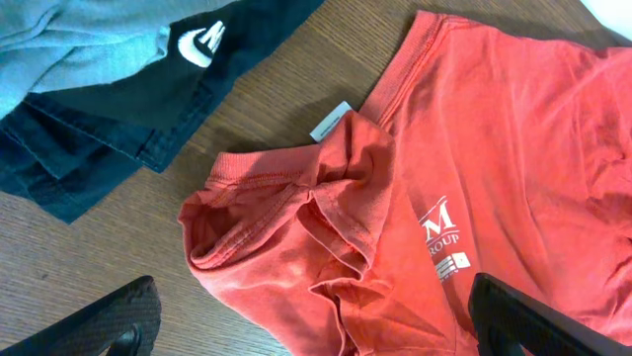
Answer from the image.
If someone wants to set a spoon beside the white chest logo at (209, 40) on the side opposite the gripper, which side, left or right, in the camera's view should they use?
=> Left.
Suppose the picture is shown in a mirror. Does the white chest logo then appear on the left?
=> No.
